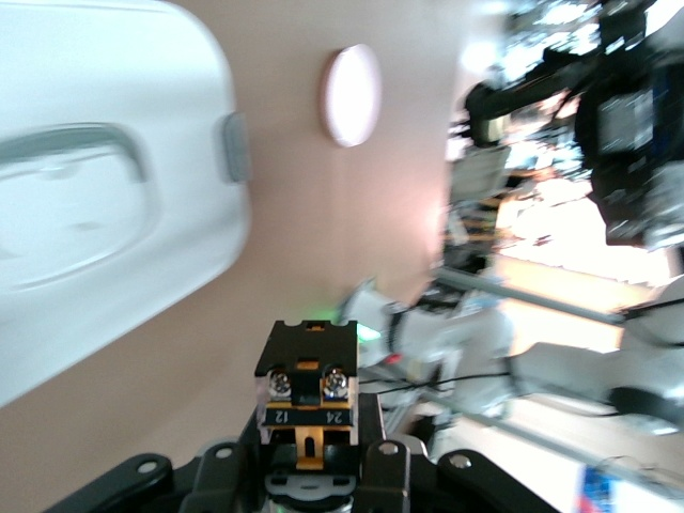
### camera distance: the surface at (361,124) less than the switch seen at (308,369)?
no

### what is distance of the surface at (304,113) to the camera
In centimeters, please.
approximately 71.4 cm

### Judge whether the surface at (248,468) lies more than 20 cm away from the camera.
no

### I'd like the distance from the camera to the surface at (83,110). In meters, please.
approximately 0.291 m

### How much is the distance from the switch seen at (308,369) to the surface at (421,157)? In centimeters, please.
approximately 123.0 cm

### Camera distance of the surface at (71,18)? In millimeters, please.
approximately 273 mm

